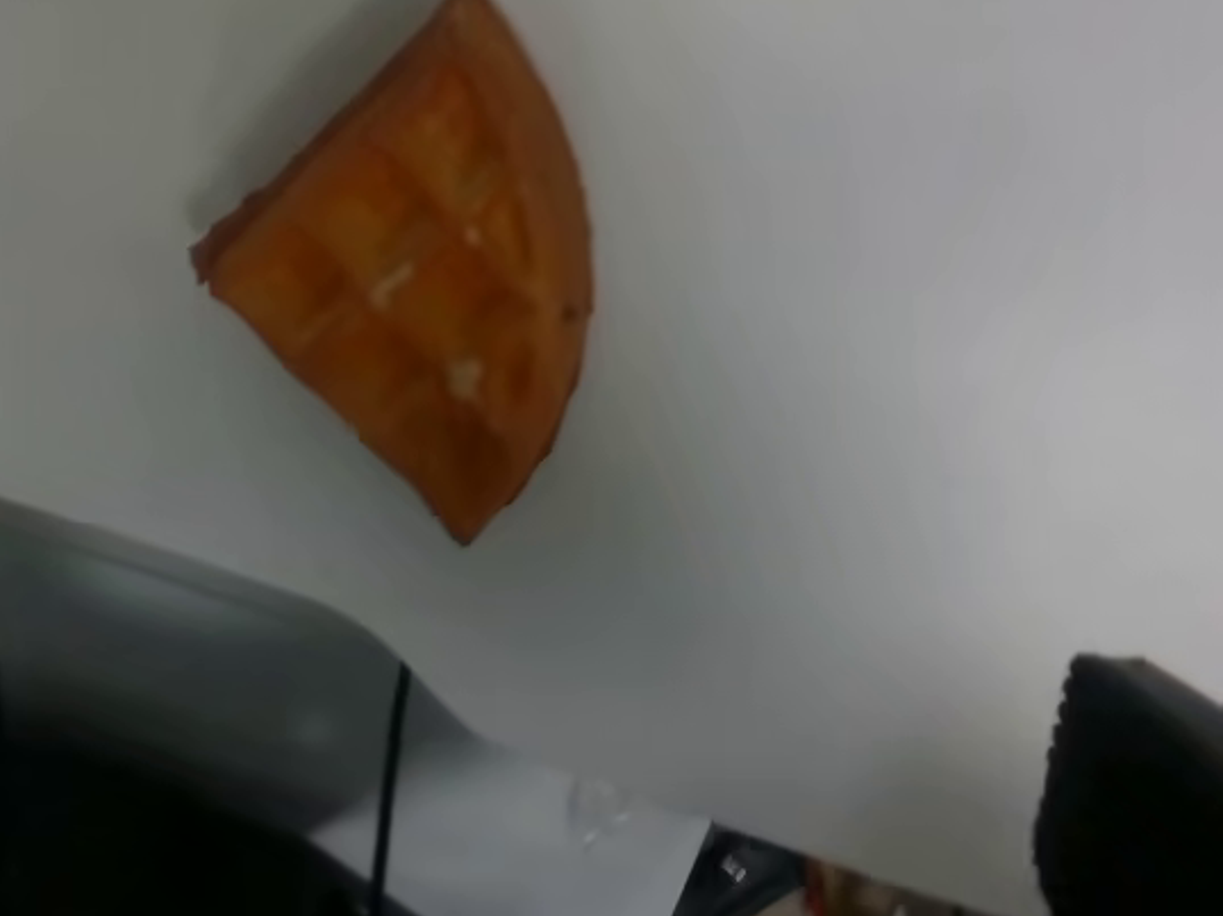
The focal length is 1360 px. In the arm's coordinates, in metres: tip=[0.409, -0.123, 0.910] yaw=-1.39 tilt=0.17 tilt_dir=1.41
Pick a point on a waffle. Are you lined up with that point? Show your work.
Waffle: pixel (412, 264)
Where the gripper would land: (649, 285)
Error right in the picture ≈ -0.044 m
Error up in the picture ≈ 0.012 m
Picture right, in the arm's axes = (cos(yaw), sin(yaw)) = (cos(-1.39), sin(-1.39)) = (0.180, -0.984)
Picture up, in the arm's axes = (-sin(yaw), cos(yaw)) = (0.984, 0.180)
Move = error right × picture right + error up × picture up = -0.044 × (0.180, -0.984) + 0.012 × (0.984, 0.180) = (0.004, 0.045) m
Target = tip + move = (0.409, -0.123) + (0.004, 0.045) = (0.413, -0.078) m
Distance to move = √(0.004² + 0.045²) = 0.045 m
Lined up (within 0.02 m)? 0.045 ≥ 0.02, so no
